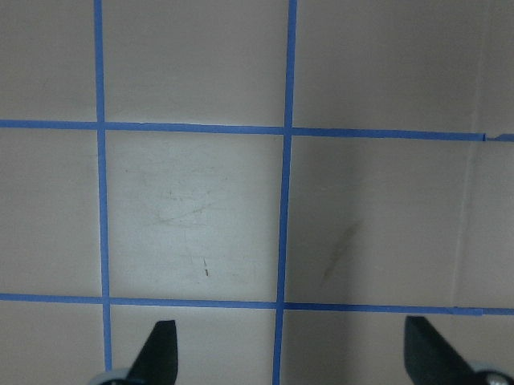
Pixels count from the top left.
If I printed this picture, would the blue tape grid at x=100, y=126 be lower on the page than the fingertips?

No

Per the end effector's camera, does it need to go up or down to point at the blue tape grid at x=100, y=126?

Up

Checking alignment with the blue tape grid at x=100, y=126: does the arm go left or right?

Left

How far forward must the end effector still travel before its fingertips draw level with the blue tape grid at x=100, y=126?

335 millimetres

